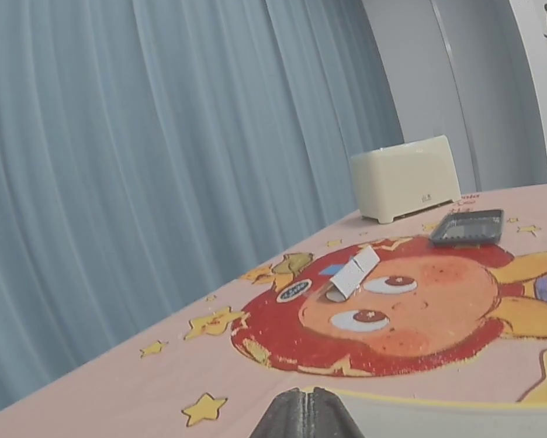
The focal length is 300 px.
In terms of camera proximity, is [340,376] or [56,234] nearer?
[340,376]

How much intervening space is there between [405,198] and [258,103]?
2.671 feet

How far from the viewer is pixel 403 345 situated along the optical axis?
0.22 meters

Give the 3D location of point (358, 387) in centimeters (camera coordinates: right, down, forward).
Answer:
(5.8, 11.8, 18.8)

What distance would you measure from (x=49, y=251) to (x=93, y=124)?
1.163ft

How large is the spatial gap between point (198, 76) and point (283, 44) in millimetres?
568

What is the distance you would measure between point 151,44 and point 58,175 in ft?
1.69

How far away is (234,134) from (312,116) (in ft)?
1.72

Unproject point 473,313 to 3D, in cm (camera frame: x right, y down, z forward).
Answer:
(17.5, 8.1, 22.5)

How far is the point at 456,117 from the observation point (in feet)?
6.26

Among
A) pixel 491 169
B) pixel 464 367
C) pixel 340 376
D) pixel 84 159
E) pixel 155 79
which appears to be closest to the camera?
pixel 464 367

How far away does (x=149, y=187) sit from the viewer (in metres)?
0.87

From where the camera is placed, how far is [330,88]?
159.9 cm

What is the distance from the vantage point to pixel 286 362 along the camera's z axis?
24.4cm

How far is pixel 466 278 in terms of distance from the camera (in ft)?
0.94

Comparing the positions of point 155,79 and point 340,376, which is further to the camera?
point 155,79

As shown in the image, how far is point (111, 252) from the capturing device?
0.77m

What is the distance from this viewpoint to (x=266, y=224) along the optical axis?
1.20 m

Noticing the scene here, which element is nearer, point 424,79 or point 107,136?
point 107,136

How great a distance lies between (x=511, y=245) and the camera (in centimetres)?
32.1

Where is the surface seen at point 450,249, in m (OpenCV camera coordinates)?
(0.242, 0.039, 0.376)

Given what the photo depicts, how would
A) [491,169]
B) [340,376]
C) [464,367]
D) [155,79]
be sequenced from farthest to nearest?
[491,169] → [155,79] → [340,376] → [464,367]

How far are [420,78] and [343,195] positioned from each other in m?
1.23
